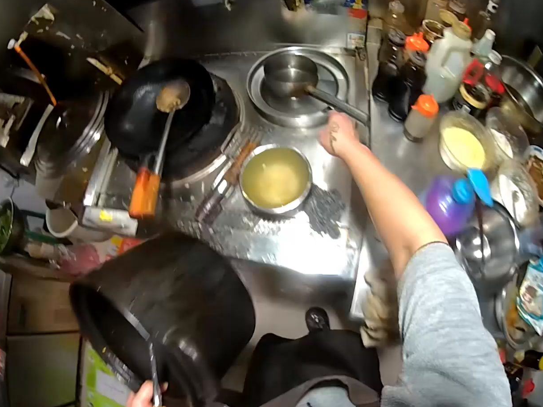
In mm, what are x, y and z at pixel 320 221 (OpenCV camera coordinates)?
(123, 42, 681)

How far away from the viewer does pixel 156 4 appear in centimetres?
87.1

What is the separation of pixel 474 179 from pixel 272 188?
47.9cm

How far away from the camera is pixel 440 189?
403mm

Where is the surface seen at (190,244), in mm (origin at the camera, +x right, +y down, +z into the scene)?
(-96, 49, 314)

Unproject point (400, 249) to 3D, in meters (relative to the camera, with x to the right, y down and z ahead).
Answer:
(0.162, 0.053, 0.314)

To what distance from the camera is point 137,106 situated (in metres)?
0.813

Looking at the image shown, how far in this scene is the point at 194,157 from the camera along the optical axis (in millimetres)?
744

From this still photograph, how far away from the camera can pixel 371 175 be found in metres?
0.391

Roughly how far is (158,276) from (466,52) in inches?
31.64

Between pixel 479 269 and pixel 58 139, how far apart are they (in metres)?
1.748

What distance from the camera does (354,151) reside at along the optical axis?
0.445 metres

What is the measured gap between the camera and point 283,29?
37.89 inches

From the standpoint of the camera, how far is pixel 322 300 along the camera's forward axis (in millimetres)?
1636

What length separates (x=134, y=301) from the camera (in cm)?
21.1

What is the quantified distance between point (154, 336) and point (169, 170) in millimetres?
629
